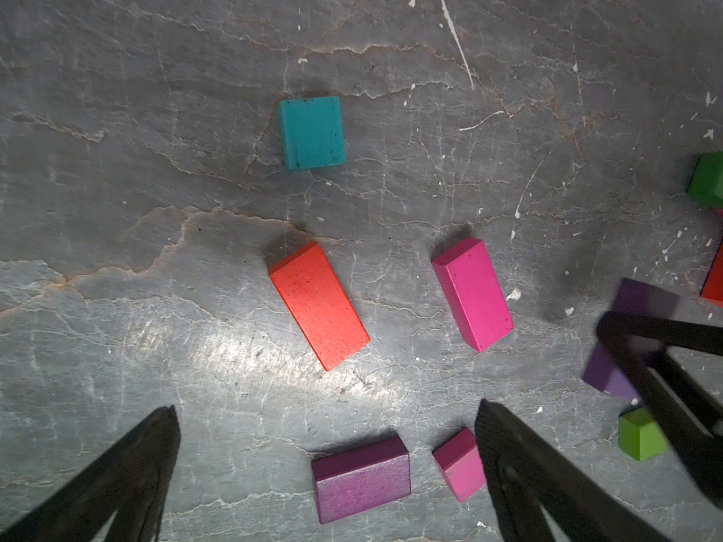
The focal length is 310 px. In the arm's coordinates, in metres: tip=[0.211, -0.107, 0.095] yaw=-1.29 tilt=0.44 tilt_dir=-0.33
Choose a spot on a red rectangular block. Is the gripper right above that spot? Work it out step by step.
Red rectangular block: pixel (317, 305)
Spot straight below the gripper: (289, 329)
Error right in the image ≈ 0.013 m
Error up in the image ≈ 0.016 m
Image right, in the arm's axes = (cos(yaw), sin(yaw)) = (cos(-1.29), sin(-1.29)) = (0.277, -0.961)
Image up, in the arm's axes = (-sin(yaw), cos(yaw)) = (0.961, 0.277)
Move = error right · image right + error up · image up = 0.013 · (0.277, -0.961) + 0.016 · (0.961, 0.277) = (0.019, -0.008) m
Goal = tip + move = (0.211, -0.107) + (0.019, -0.008) = (0.230, -0.115) m
Distance to move = √(0.019² + (-0.008)²) = 0.021 m
Lined up (within 0.02 m)? 0.021 ≥ 0.02, so no
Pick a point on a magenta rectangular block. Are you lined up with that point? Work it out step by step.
Magenta rectangular block: pixel (473, 296)
Spot straight below the gripper: (289, 329)
Error right in the image ≈ 0.107 m
Error up in the image ≈ 0.014 m
Image right, in the arm's axes = (cos(yaw), sin(yaw)) = (cos(-1.29), sin(-1.29)) = (0.277, -0.961)
Image up, in the arm's axes = (-sin(yaw), cos(yaw)) = (0.961, 0.277)
Move = error right · image right + error up · image up = 0.107 · (0.277, -0.961) + 0.014 · (0.961, 0.277) = (0.043, -0.099) m
Goal = tip + move = (0.211, -0.107) + (0.043, -0.099) = (0.254, -0.206) m
Distance to move = √(0.043² + (-0.099)²) = 0.108 m
Lined up (within 0.02 m)? 0.108 ≥ 0.02, so no
